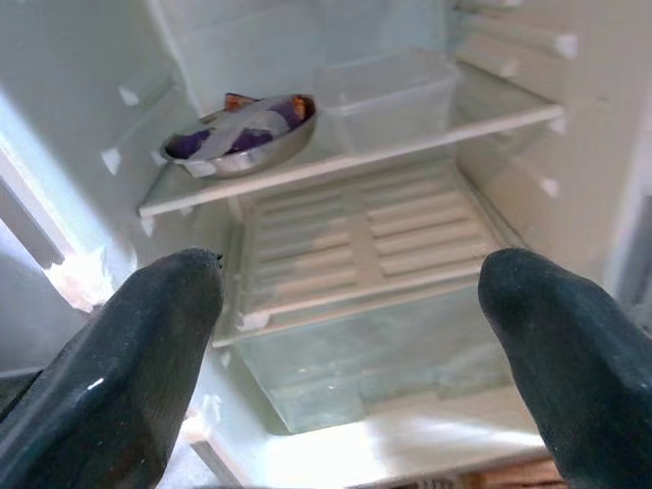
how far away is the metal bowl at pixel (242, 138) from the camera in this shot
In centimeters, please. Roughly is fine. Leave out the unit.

39

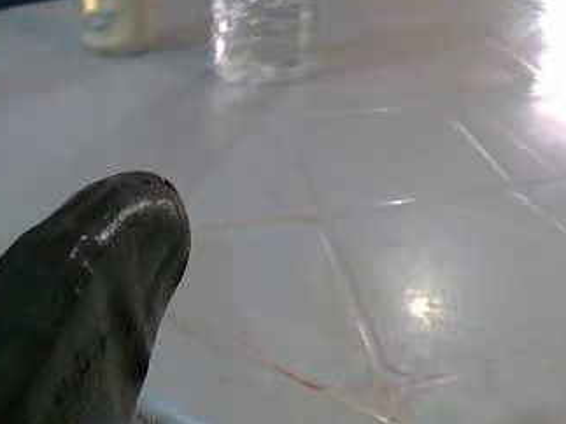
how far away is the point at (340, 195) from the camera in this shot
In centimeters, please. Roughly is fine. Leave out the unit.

32

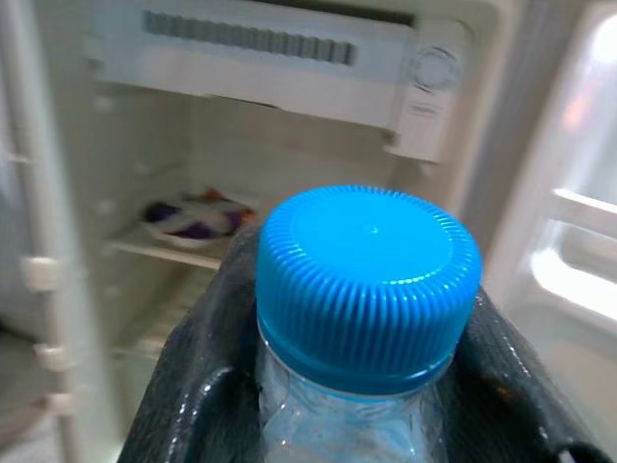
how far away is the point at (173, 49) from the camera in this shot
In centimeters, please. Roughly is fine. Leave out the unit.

41

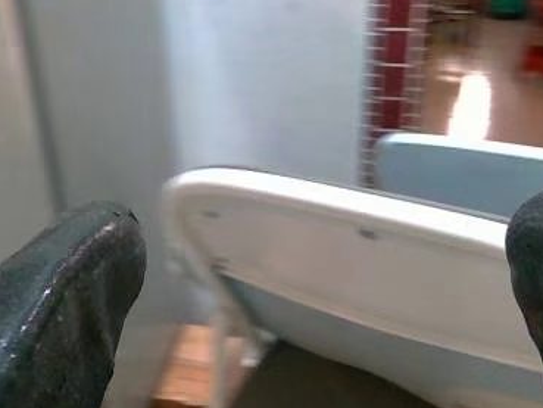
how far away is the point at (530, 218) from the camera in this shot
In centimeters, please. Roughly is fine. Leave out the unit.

9

